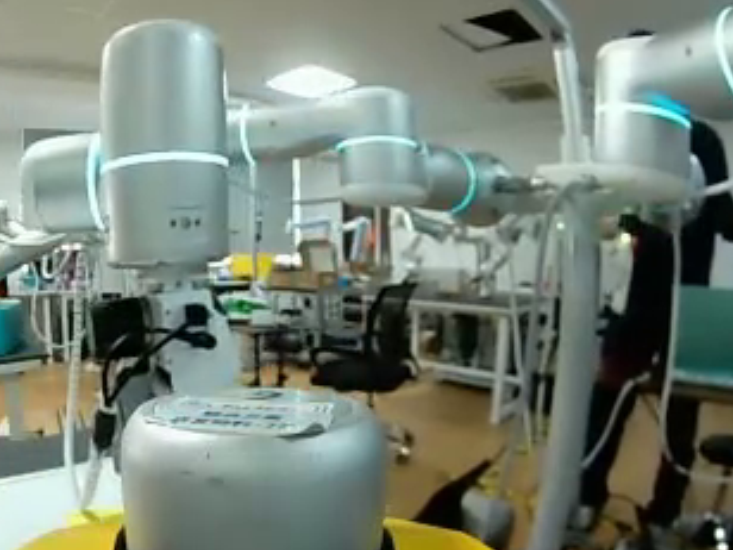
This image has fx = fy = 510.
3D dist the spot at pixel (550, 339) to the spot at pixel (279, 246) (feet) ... 9.4
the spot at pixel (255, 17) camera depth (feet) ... 9.9
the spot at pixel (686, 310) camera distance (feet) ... 4.0
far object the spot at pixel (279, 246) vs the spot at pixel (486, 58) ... spot at pixel (279, 246)
